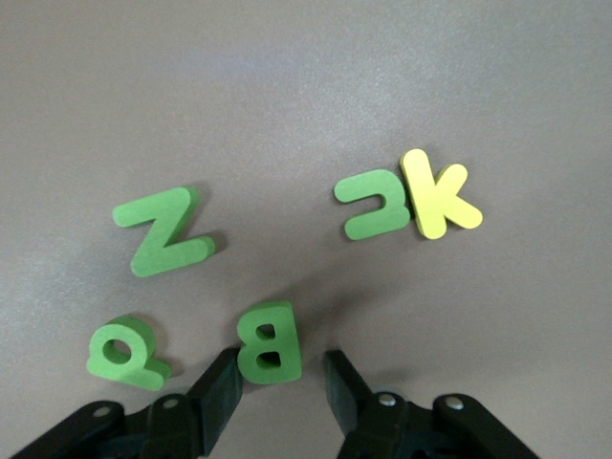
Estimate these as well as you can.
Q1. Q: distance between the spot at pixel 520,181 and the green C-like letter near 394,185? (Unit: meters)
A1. roughly 0.049 meters

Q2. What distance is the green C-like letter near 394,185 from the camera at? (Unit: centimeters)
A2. roughly 13.3 centimeters

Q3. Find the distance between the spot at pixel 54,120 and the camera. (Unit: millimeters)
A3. roughly 142 millimeters

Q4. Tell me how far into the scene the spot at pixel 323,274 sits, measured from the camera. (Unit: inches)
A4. roughly 5.7 inches

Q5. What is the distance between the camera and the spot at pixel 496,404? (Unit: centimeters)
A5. roughly 15.1 centimeters

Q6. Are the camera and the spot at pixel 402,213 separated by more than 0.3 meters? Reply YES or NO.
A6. NO

